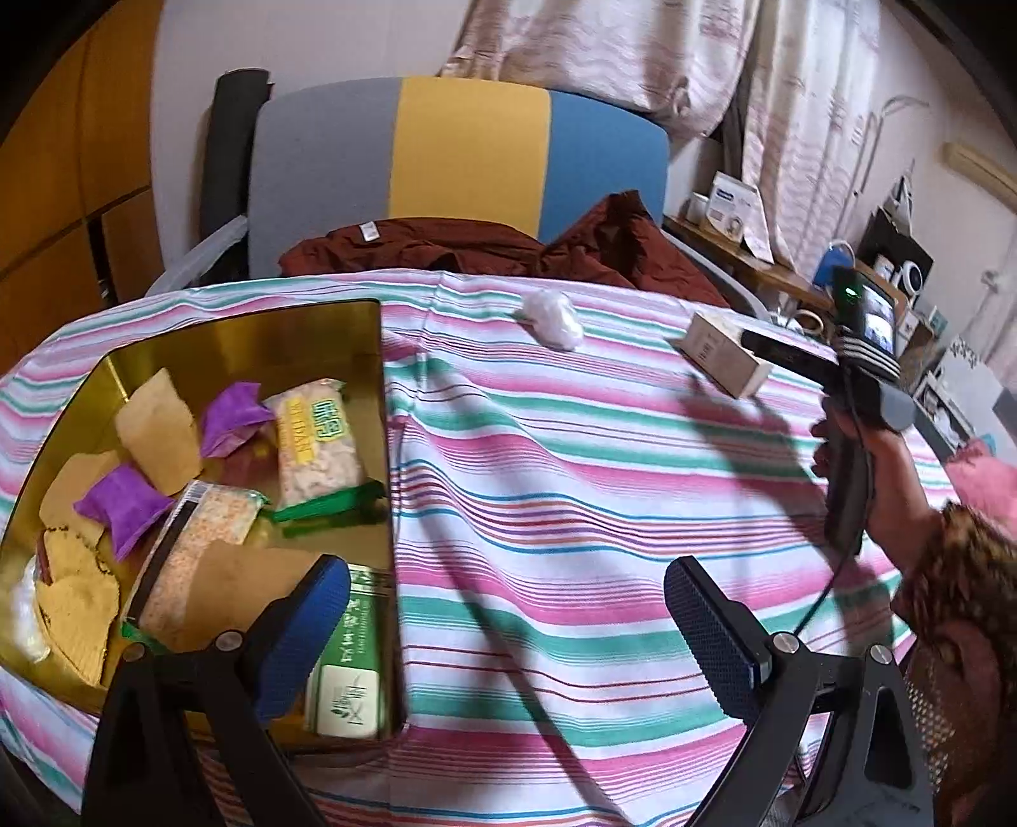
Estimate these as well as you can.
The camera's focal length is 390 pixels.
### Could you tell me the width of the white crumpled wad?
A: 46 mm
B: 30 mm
A

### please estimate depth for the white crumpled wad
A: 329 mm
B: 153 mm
A

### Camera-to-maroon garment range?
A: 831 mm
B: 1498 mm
A

